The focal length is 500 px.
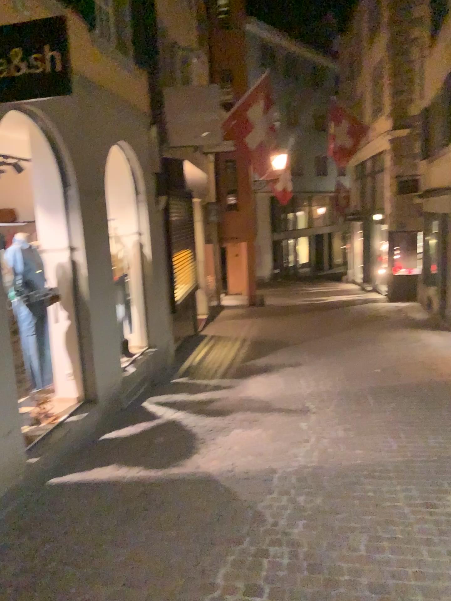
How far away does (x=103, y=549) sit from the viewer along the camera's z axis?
2.81 m

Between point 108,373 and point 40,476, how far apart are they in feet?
4.54

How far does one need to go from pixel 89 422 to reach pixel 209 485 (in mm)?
1597

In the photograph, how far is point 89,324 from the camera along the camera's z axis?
4734mm

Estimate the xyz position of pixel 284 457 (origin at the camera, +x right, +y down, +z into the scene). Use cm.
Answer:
(47, 130, 398)

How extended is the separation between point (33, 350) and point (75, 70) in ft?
8.61

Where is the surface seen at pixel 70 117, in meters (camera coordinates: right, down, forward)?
(-1.37, -1.57, 4.47)

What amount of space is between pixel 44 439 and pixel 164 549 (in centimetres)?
162

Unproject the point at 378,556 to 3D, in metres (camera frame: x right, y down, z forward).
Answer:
(0.82, 1.40, 2.68)

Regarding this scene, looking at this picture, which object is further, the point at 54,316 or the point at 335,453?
the point at 54,316

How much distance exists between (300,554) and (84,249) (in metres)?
3.16

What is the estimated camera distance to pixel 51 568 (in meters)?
2.65

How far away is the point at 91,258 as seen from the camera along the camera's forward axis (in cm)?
471

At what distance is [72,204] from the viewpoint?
452 cm

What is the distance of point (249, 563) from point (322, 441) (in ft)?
5.92

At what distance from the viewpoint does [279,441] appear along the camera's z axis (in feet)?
14.1

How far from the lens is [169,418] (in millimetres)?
4957

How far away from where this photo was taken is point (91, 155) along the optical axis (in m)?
4.75

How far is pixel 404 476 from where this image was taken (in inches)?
142
